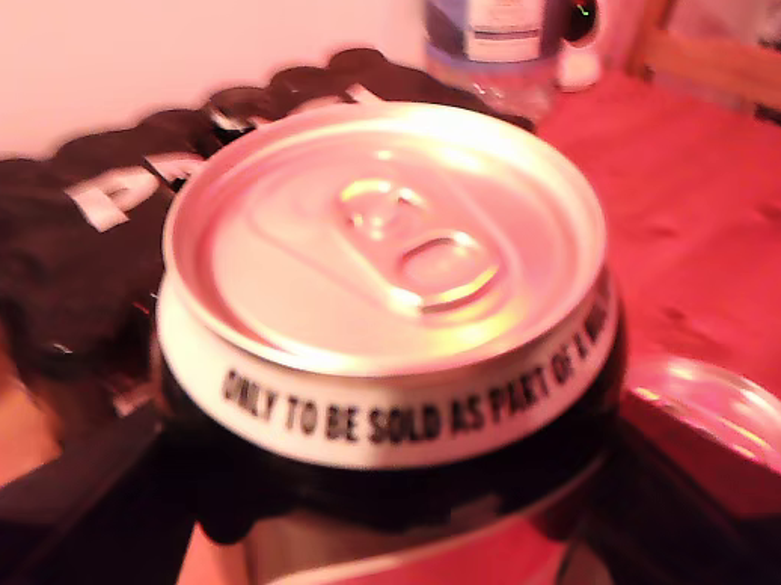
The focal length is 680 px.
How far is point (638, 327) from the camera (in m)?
0.511
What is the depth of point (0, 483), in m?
0.432
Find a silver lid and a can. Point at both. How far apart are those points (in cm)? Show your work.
Silver lid: at (392, 238), depth: about 8.1 cm
Can: at (389, 352), depth: about 6.9 cm
Gap in the image plane: about 1.1 cm
Depth gap = 8.1 - 6.9 = 1.2 cm
Straight-line distance = sqrt(gap in the image plane^2 + depth gap^2) = sqrt(1.1^2 + 1.2^2) = 1.6 cm
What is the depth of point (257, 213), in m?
0.087
